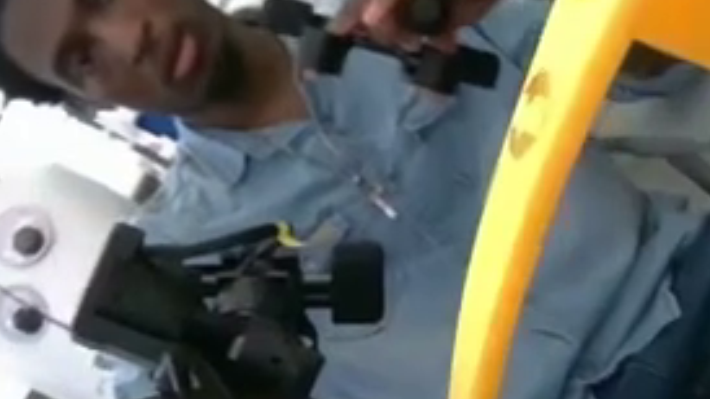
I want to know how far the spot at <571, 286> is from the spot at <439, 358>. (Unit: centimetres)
13.1

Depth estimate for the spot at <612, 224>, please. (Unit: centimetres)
74.5

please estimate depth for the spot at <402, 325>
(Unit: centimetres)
73.0

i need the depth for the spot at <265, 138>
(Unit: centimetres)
75.4

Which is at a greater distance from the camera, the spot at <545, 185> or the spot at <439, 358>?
spot at <439, 358>

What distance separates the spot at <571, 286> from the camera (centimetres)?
72.5

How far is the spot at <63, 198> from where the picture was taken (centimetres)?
243.1

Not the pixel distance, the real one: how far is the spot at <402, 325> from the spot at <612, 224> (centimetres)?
20.6

